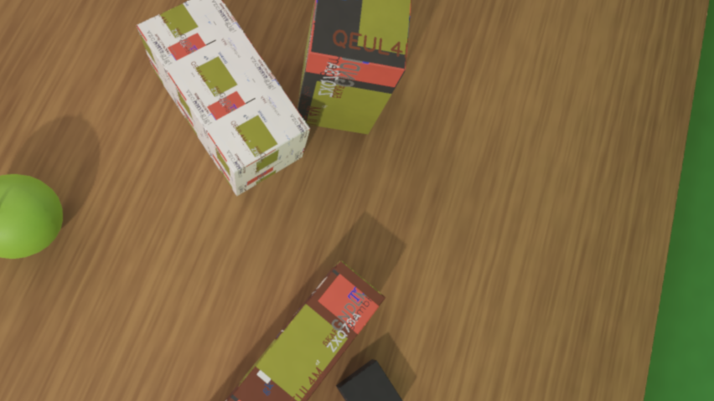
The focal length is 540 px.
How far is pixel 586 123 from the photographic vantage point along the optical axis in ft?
1.787

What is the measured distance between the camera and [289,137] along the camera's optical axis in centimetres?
40.8

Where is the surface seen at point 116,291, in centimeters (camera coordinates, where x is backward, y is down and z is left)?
(-43.0, 7.2, 19.0)

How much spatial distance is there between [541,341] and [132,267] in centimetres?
35.4

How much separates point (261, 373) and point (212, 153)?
0.178 meters

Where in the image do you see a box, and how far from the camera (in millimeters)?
(354, 55), 371 millimeters

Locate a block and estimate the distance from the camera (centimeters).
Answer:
[369, 389], 42.9 centimeters

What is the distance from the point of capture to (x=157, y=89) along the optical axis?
47.3 cm

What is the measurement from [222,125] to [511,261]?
28.1 centimetres

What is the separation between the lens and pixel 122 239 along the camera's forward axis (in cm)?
43.9

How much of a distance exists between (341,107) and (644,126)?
0.325m

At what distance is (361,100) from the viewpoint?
430mm

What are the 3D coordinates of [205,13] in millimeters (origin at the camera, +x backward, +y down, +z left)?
(-418, -144, 116)

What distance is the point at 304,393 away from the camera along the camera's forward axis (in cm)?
40.1

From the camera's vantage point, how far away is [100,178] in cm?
44.7

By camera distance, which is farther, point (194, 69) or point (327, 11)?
point (194, 69)

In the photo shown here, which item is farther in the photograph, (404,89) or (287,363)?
(404,89)

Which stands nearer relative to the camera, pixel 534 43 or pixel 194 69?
pixel 194 69

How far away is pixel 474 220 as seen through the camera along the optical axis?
19.64 inches
